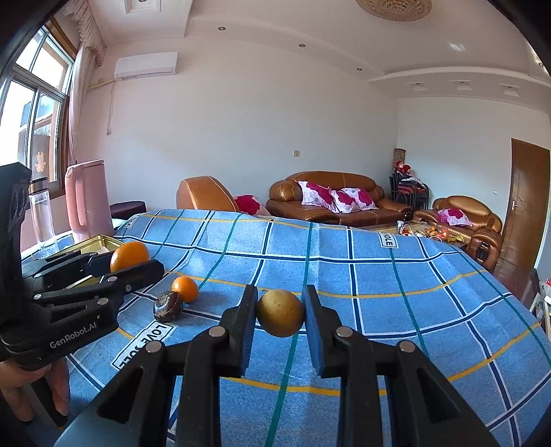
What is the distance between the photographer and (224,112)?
87.63 inches

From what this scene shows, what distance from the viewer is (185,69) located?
1775 mm

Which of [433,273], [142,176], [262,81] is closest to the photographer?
[433,273]

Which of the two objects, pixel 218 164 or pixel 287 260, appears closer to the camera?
pixel 287 260

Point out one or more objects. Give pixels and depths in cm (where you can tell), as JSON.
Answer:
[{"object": "dark brown fruit", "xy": [168, 306], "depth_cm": 21.6}, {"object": "pink jug", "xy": [90, 198]}, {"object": "clear bottle", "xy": [40, 213]}, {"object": "orange fruit", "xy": [129, 255], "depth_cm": 13.7}, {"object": "small yellow-brown fruit", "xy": [281, 312], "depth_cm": 10.1}]

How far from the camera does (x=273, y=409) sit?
0.428 feet

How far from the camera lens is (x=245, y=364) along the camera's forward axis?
71 millimetres

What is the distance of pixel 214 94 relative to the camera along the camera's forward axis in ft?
6.821

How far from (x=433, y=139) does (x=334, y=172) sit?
7.591ft

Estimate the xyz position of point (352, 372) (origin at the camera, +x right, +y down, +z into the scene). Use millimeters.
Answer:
(24, 43, 55)

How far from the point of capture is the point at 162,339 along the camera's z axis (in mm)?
191

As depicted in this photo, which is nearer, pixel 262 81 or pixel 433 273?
pixel 433 273

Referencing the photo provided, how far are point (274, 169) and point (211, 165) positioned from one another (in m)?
0.851

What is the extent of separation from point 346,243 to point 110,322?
364 mm

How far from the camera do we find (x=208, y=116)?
2.161 meters

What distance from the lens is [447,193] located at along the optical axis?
2.887 metres

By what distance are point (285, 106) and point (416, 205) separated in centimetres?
274.3

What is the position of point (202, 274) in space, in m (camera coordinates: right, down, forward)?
(-0.127, 0.063, 0.335)
